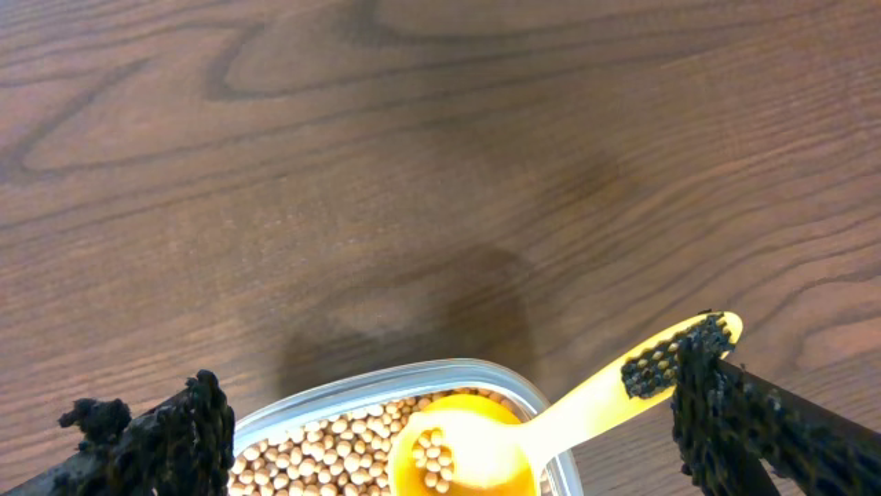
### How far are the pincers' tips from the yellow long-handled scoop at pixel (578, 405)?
Approximately 97 mm

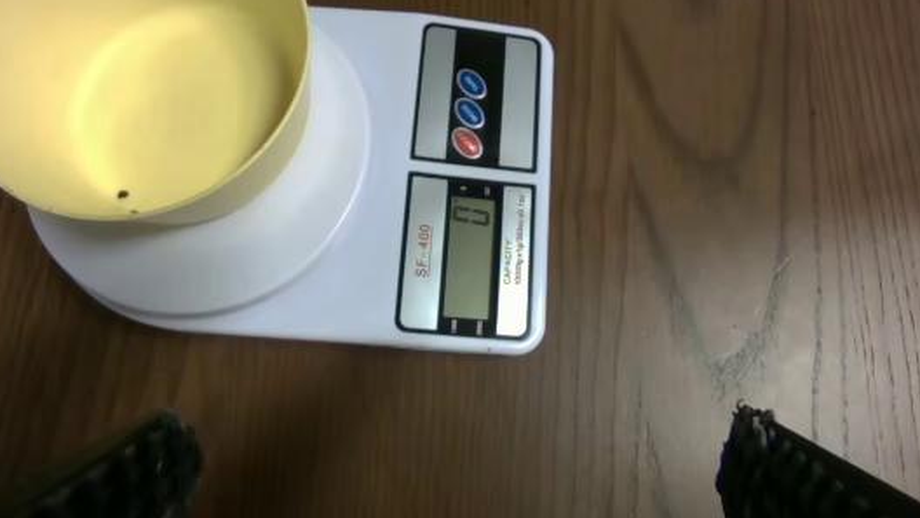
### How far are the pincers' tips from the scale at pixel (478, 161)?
Approximately 171 mm

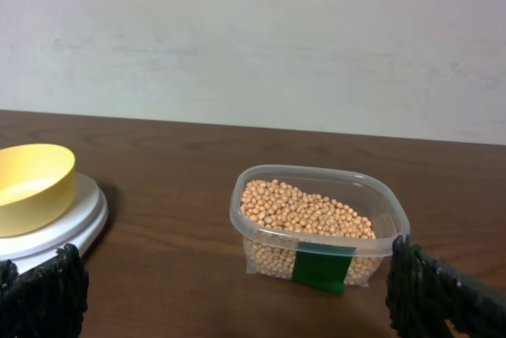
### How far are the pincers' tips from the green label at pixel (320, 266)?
Approximately 191 mm

